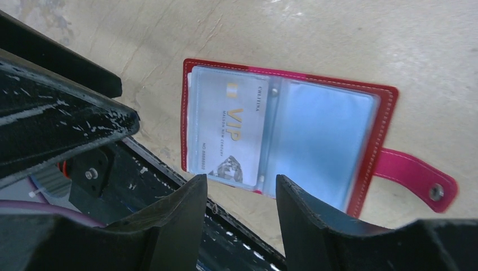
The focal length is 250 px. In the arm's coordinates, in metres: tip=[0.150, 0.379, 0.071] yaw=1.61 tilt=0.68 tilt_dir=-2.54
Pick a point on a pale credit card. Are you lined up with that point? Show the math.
Pale credit card: pixel (231, 136)
Spot straight below the gripper: (265, 158)
Offset right in the image ~ -0.028 m
Offset up in the image ~ 0.015 m
Image right, in the arm's axes = (cos(yaw), sin(yaw)) = (cos(1.61), sin(1.61)) = (-0.039, 0.999)
Image up, in the arm's axes = (-sin(yaw), cos(yaw)) = (-0.999, -0.039)
Move = offset right * image right + offset up * image up = -0.028 * (-0.039, 0.999) + 0.015 * (-0.999, -0.039) = (-0.014, -0.029) m
Goal = tip + move = (0.150, 0.379) + (-0.014, -0.029) = (0.136, 0.350) m
Distance to move = sqrt((-0.014)**2 + (-0.029)**2) = 0.032 m
Lined up (within 0.02 m)? 0.032 >= 0.02, so no
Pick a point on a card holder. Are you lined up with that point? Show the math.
Card holder: pixel (287, 130)
Spot straight below the gripper: (265, 158)
Offset right in the image ~ 0.017 m
Offset up in the image ~ 0.023 m
Image right, in the arm's axes = (cos(yaw), sin(yaw)) = (cos(1.61), sin(1.61)) = (-0.039, 0.999)
Image up, in the arm's axes = (-sin(yaw), cos(yaw)) = (-0.999, -0.039)
Move = offset right * image right + offset up * image up = 0.017 * (-0.039, 0.999) + 0.023 * (-0.999, -0.039) = (-0.024, 0.016) m
Goal = tip + move = (0.150, 0.379) + (-0.024, 0.016) = (0.126, 0.395) m
Distance to move = sqrt((-0.024)**2 + 0.016**2) = 0.029 m
Lined up (within 0.02 m)? 0.029 >= 0.02, so no
